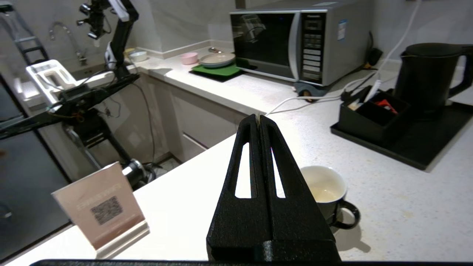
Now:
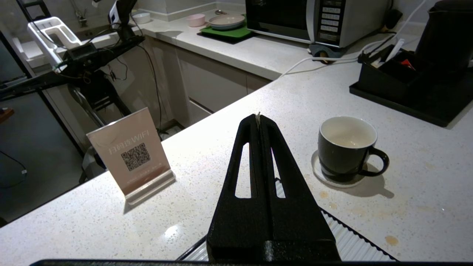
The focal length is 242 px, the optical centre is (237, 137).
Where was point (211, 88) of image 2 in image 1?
[203, 123]
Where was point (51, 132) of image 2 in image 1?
[45, 168]
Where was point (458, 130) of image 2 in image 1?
[437, 174]
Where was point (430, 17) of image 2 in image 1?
[403, 61]
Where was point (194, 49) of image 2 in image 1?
[185, 86]
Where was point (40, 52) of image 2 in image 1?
[38, 92]
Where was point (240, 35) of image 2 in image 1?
[229, 73]
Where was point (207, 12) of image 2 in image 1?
[201, 49]
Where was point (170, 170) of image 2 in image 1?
[144, 221]
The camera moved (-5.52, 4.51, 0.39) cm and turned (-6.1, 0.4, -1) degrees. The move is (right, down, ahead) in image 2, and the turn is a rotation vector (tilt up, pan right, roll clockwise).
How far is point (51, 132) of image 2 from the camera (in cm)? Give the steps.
Same point in image 1: (45, 168)
Lens distortion: small
Without the rotation = (45, 168) rotated by (6.1, -0.4, 1) degrees = (43, 139)
Parallax in x = 43 − 51 = -8 px, too small to triangulate
Depth by eye ≈ 148.6 cm
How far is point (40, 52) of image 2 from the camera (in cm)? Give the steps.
Same point in image 1: (38, 92)
Lens distortion: small
Without the rotation = (38, 92) rotated by (6.1, -0.4, 1) degrees = (31, 61)
Parallax in x = 31 − 40 = -9 px, too small to triangulate
Depth by eye ≈ 125.6 cm
